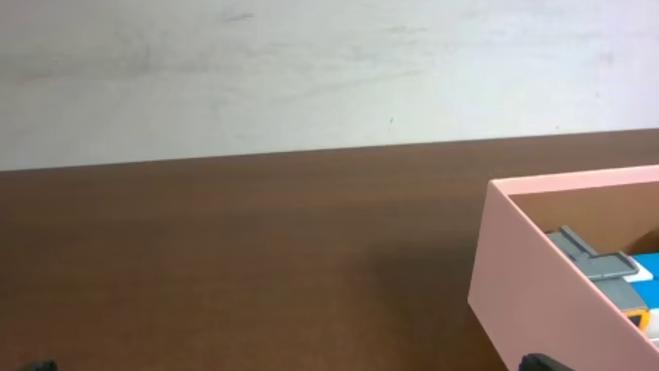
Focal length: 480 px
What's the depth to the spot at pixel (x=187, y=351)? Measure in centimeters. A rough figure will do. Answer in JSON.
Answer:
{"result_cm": 32}
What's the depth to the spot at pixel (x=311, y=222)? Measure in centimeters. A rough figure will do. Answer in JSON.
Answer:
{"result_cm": 47}
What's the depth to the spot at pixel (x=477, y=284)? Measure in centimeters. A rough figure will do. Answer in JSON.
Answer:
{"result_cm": 34}
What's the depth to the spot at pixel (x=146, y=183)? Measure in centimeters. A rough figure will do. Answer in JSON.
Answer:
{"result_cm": 56}
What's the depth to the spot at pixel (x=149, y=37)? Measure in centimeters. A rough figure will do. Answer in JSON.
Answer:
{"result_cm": 55}
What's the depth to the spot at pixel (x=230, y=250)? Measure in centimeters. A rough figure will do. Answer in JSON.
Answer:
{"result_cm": 43}
